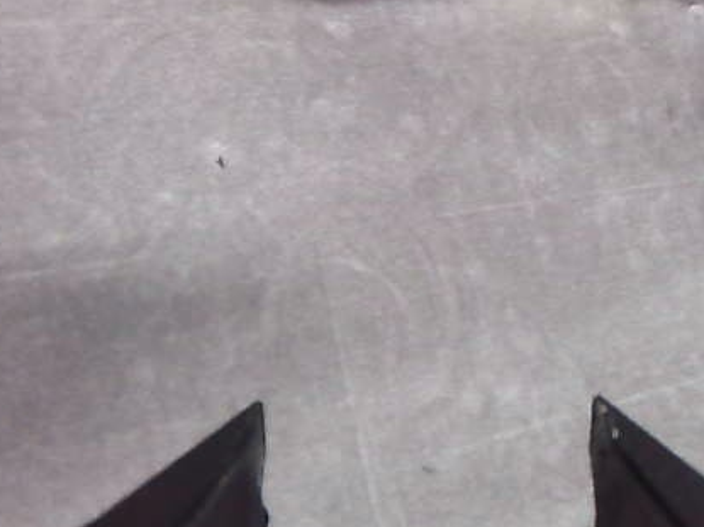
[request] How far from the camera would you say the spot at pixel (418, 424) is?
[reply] ~25.9 cm
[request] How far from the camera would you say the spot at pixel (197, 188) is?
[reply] ~25.8 cm
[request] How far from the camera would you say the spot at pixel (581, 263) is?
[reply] ~29.1 cm
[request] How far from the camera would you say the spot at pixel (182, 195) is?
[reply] ~25.6 cm
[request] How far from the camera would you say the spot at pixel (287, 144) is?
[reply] ~27.0 cm
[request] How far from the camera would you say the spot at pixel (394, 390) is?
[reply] ~26.0 cm
